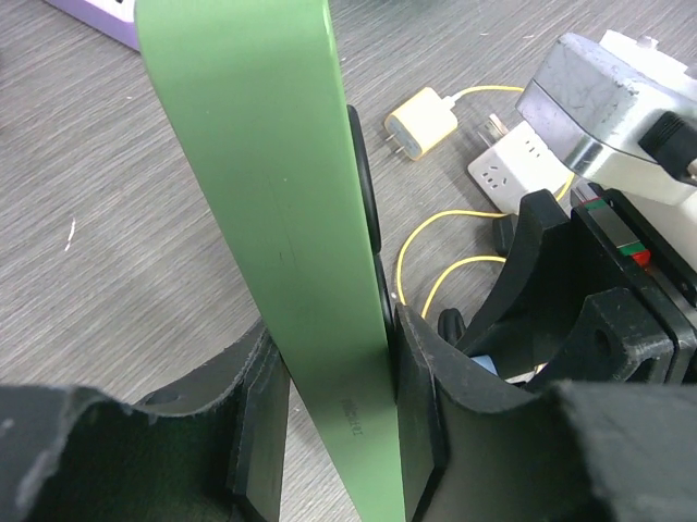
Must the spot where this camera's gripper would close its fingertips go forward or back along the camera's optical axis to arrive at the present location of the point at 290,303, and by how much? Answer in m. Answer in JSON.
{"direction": "back", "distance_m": 0.046}

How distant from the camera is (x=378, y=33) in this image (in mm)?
376

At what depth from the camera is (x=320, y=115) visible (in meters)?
0.073

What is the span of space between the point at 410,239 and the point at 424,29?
198 millimetres

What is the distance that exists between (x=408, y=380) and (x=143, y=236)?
267mm

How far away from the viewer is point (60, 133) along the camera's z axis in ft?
1.002

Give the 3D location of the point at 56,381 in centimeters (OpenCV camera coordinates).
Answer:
(-19.5, 7.9, 28.2)

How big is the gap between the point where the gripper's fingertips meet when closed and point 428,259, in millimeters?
218

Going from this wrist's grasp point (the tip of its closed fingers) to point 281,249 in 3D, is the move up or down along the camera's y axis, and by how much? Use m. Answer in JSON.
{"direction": "up", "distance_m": 0.021}

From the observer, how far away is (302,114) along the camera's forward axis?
0.073 metres

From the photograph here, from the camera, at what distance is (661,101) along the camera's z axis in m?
0.087

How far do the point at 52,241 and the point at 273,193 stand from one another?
285 millimetres

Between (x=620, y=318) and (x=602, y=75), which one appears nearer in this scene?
(x=602, y=75)

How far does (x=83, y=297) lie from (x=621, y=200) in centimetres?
31.7

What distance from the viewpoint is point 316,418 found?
0.139 meters

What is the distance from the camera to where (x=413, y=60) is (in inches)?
14.96

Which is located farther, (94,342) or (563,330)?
(94,342)

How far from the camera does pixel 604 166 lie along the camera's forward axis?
98 mm

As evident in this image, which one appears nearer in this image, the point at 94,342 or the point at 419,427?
the point at 419,427

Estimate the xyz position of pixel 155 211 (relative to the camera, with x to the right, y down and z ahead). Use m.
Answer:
(-0.142, -0.038, 0.312)

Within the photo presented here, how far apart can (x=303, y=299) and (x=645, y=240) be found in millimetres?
109

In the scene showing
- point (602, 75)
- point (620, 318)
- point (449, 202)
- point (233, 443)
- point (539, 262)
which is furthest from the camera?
point (449, 202)

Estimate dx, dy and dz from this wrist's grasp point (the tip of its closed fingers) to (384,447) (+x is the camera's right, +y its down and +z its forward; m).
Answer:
(0.016, 0.050, 0.007)

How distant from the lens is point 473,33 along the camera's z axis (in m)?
0.399

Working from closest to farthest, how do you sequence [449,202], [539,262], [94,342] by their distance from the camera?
[539,262] < [94,342] < [449,202]

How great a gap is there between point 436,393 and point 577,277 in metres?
0.116

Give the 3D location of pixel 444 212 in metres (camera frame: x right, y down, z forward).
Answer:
(0.081, -0.043, 0.363)
